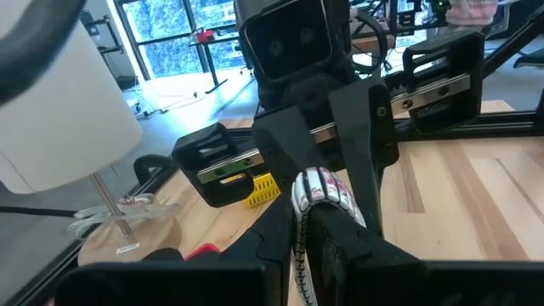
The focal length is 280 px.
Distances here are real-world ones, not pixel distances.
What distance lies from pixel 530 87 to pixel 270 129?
2.991 m

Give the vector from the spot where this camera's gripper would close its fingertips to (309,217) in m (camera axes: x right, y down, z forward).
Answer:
(0.002, 0.001, -0.021)

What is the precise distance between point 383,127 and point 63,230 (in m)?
2.500

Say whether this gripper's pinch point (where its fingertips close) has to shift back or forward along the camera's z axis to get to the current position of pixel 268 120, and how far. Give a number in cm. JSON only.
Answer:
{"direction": "forward", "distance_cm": 3.6}

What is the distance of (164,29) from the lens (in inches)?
173.35

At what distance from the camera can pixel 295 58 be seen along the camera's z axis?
0.158m

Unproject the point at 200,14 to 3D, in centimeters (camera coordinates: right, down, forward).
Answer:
(-112.7, -216.8, 418.6)

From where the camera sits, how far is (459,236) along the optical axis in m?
0.338

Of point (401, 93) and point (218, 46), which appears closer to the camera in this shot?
point (401, 93)

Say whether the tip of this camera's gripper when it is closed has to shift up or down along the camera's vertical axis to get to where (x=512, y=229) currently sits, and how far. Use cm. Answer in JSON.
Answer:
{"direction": "down", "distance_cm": 7.2}

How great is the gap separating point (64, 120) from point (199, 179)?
18.9cm

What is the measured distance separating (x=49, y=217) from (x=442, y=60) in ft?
9.264

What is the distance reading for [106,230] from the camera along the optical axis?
0.426m

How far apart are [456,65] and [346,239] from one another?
0.141m

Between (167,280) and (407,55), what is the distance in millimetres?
163

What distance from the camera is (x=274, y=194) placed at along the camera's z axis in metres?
0.469

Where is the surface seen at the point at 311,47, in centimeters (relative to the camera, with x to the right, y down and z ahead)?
(2.1, -6.1, 15.5)

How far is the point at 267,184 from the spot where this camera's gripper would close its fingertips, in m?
0.346

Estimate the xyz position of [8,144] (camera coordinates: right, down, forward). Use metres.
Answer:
(-0.248, -0.011, 0.254)

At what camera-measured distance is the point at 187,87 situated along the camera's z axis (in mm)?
4542

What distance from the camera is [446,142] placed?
0.526 m

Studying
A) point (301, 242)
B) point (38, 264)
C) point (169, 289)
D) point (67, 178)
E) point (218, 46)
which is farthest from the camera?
point (218, 46)

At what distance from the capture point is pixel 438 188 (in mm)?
421

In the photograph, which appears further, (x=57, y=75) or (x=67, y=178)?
(x=67, y=178)

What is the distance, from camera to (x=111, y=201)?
38.3 cm

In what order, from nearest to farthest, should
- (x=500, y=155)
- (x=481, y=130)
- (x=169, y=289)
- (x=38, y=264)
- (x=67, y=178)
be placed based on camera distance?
(x=169, y=289), (x=67, y=178), (x=500, y=155), (x=481, y=130), (x=38, y=264)
